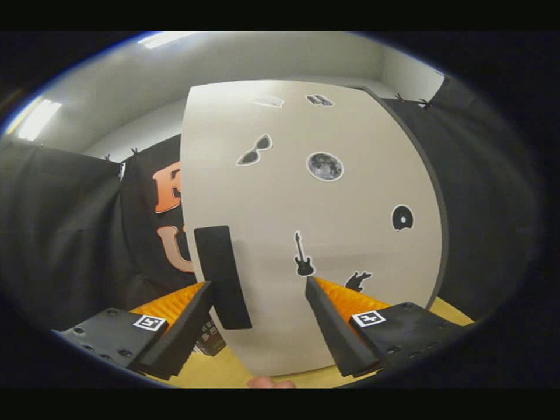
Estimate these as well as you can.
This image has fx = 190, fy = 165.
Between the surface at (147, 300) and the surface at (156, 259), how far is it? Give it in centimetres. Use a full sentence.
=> Taking depth into account, the surface at (156, 259) and the surface at (147, 300) are 33.3 cm apart.
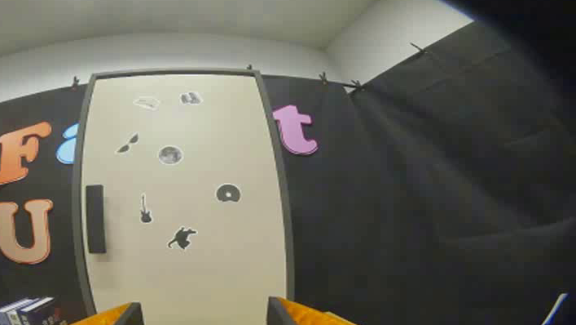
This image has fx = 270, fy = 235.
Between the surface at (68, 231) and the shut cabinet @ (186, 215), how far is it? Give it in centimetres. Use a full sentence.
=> Taking depth into account, the shut cabinet @ (186, 215) and the surface at (68, 231) are 66.0 cm apart.
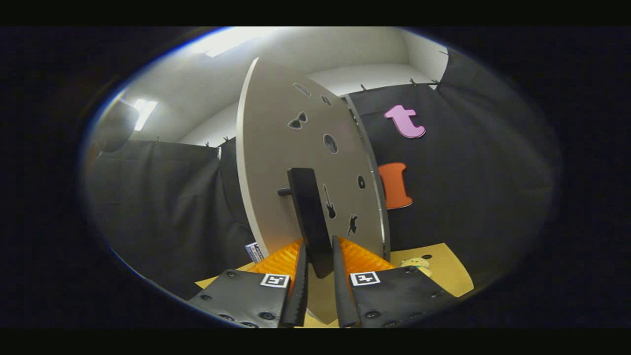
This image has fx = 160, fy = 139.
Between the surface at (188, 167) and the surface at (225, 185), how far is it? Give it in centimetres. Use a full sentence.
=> Taking depth into account, the surface at (225, 185) and the surface at (188, 167) are 40.9 cm apart.
